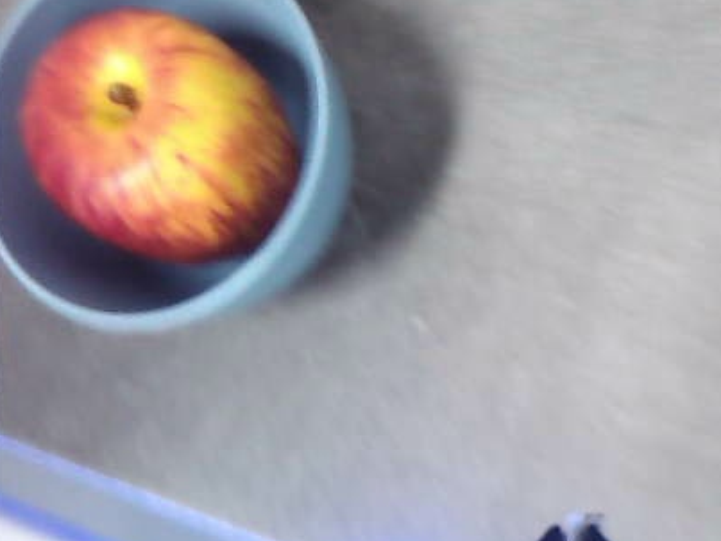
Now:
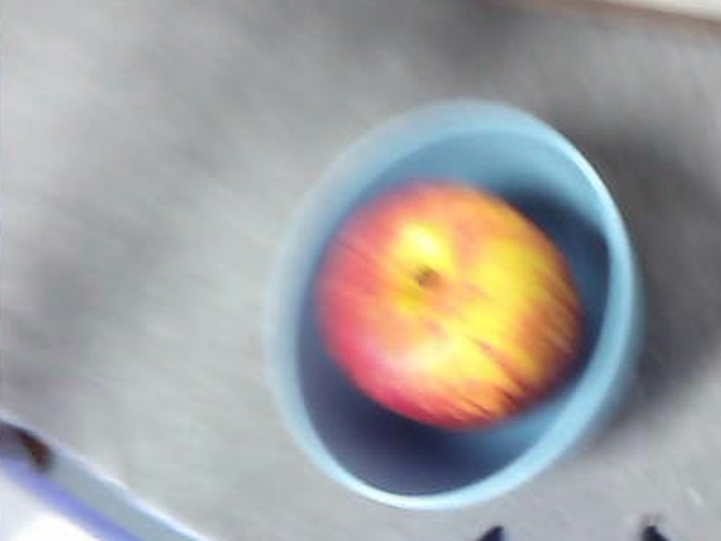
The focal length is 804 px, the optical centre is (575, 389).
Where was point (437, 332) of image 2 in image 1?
[140, 153]
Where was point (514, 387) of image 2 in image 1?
[223, 207]
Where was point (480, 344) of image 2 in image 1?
[186, 163]
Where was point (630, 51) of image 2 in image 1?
out of view
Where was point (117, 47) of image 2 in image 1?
out of view
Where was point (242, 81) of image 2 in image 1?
out of view
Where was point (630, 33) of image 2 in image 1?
out of view
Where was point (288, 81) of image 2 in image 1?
out of view
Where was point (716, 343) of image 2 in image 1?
[432, 183]
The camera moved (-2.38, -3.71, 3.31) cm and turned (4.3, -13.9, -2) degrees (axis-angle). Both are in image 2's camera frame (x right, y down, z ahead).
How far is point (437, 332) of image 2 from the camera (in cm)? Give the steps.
In image 1: (140, 153)
Lens distortion: small
With the camera's turn undone = (140, 153) rotated by (-4.3, 13.9, 2) degrees = (379, 225)
Parallax in y = 225 - 332 = -107 px
Pixels from centre = 225 - 389 = -164 px
Depth = (focal length · move down - pixels from centre · move ahead) / parallax = (804 · (-3.71) - (-164) · 3.31) / (-107) = (-2982.84 - (-542.84)) / (-107) = -2440 / (-107) = 22.8 cm
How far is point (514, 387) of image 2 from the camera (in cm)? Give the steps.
In image 1: (223, 207)
Lens distortion: small
With the camera's turn undone = (223, 207) rotated by (-4.3, 13.9, 2) degrees = (445, 272)
Parallax in y = 272 - 387 = -115 px
Pixels from centre = 272 - 389 = -117 px
Depth = (focal length · move down - pixels from centre · move ahead) / parallax = (804 · (-3.71) - (-117) · 3.31) / (-115) = (-2982.84 - (-387.27)) / (-115) = -2595.57 / (-115) = 22.6 cm
